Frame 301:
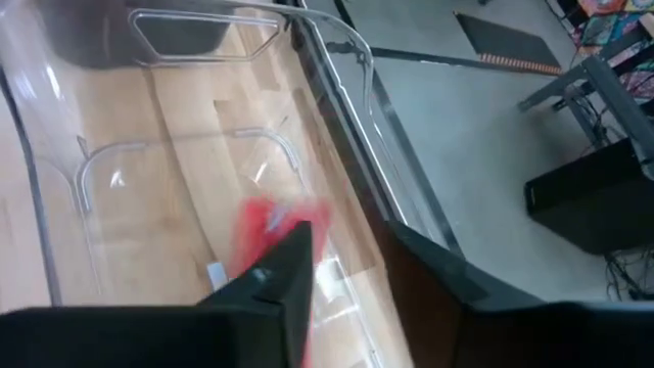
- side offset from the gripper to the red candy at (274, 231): left: 2 in
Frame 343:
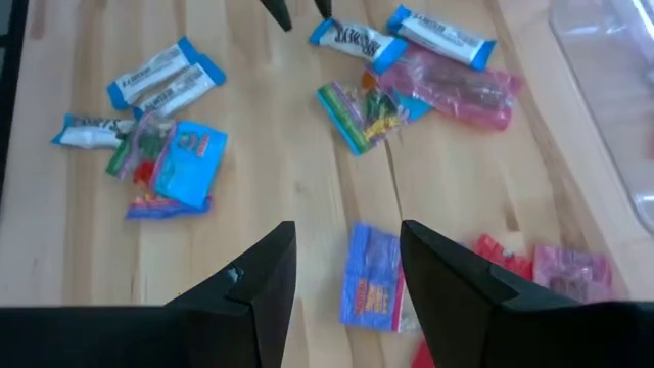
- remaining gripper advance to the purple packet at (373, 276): 4 in
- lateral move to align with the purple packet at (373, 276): right: 1 in
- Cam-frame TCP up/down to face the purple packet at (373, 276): down
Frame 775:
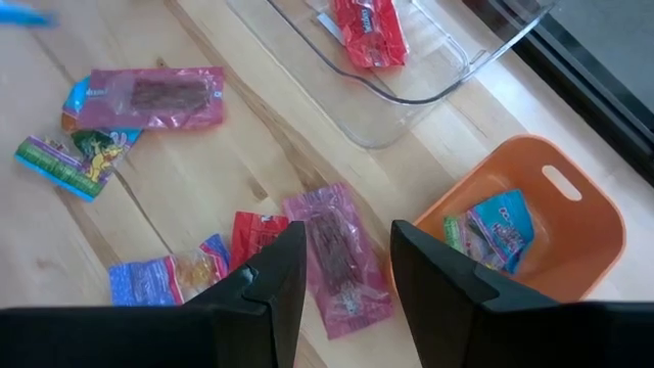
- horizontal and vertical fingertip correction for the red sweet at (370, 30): right: 1 in and up: 3 in
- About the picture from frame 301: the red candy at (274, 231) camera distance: 9 in
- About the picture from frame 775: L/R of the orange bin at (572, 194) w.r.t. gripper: right
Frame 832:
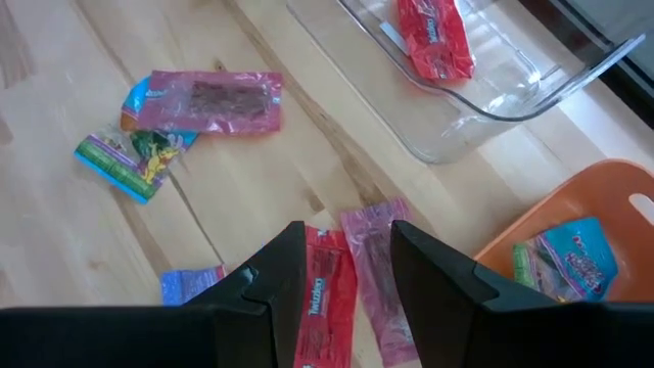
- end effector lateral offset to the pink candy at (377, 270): right: 1 in
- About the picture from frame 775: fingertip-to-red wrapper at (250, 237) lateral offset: left: 3 in
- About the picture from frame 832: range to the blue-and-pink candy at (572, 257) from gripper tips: 9 in
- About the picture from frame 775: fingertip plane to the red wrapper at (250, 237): 5 in
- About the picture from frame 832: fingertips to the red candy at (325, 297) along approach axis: 4 in
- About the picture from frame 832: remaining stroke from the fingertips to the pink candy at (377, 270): 4 in
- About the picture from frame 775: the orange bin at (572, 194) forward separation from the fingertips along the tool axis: 5 in
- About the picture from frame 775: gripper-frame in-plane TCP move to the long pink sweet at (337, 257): left: 0 in and down: 3 in
